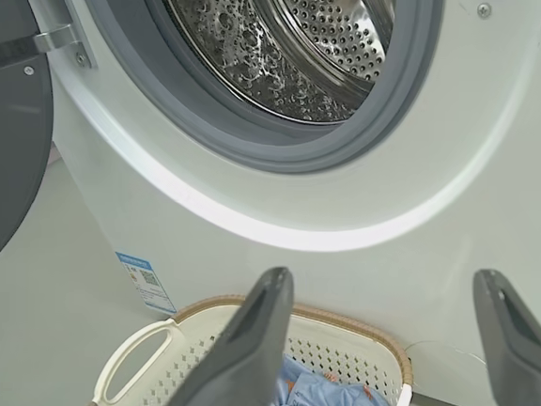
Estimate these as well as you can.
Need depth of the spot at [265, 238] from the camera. 47.9cm from the camera.
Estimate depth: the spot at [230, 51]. Estimated at 63.9cm.
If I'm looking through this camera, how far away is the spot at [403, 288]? I'd say 41.2cm.
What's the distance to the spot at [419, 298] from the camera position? Estimated at 40.8cm.
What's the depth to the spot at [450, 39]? I'd estimate 29.5cm.
